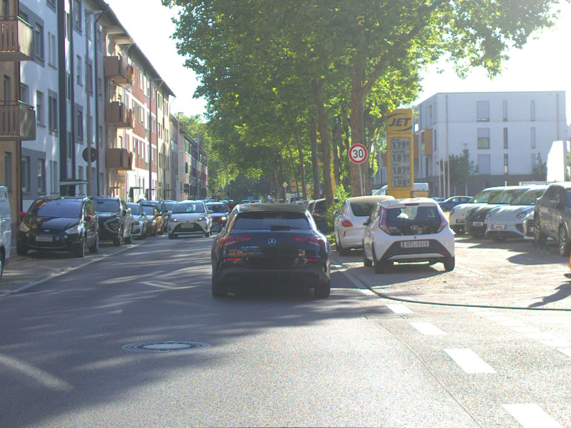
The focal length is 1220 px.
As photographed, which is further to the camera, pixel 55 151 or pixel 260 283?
pixel 55 151

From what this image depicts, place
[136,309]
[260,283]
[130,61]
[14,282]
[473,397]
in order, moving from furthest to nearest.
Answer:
[130,61]
[14,282]
[260,283]
[136,309]
[473,397]

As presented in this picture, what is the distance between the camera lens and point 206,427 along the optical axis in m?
7.90

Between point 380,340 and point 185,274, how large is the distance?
12.3 metres

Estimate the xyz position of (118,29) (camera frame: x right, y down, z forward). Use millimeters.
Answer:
(-10018, -11005, 73289)

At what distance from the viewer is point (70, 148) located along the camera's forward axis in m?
56.1

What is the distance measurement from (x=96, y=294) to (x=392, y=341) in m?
8.40

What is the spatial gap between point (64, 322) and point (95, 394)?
20.3 ft

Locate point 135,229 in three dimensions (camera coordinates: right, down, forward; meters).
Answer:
(-5.14, 0.52, 41.94)

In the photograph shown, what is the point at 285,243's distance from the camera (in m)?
17.3

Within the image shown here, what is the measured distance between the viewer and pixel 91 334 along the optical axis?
44.5 feet

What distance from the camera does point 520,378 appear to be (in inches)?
392

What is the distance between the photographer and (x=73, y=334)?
1340 centimetres

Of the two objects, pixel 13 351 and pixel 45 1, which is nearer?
pixel 13 351

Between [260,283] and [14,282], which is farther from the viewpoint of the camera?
[14,282]

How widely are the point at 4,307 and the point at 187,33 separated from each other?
32.5 metres

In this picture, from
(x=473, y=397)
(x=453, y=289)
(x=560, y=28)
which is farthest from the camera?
(x=560, y=28)

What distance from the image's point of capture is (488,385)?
9.55 meters

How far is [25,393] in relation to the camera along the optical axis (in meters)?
9.15

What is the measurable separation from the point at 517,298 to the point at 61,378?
9.62 metres

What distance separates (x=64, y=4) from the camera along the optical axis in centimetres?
5490

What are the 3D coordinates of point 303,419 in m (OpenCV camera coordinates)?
(0.12, 1.36, 8.14)

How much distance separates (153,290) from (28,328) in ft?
19.8
